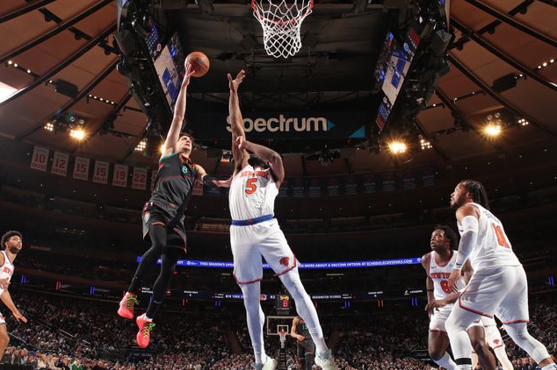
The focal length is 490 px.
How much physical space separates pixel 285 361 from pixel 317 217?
1807 centimetres

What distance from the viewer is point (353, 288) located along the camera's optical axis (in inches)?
1433

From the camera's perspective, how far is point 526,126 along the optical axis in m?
24.9

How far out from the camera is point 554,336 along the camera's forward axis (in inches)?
968

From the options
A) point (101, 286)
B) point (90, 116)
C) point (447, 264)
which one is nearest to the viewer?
point (447, 264)

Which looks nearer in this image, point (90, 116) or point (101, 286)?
point (90, 116)

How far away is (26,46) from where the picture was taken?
14715 millimetres

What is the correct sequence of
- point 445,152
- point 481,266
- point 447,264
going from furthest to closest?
1. point 445,152
2. point 447,264
3. point 481,266

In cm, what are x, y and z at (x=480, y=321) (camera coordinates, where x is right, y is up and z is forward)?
(281, -191, 705)

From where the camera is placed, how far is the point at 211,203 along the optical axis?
35.5 meters

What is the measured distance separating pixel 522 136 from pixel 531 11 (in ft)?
45.9

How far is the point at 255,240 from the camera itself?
5334 millimetres

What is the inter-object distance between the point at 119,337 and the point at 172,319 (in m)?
5.15

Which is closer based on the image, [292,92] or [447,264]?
[447,264]

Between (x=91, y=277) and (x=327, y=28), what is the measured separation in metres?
27.6

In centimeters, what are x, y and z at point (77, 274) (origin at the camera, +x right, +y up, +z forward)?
(-1329, -596, 3219)

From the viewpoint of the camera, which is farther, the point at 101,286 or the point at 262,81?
the point at 101,286

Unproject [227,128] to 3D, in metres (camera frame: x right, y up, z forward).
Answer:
(-1.17, 1.29, 11.16)

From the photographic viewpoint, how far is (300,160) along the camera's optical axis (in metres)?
29.3

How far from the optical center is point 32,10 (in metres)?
12.9

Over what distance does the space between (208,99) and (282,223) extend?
85.7 feet

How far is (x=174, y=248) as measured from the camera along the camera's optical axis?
572 centimetres

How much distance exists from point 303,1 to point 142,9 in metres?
2.82
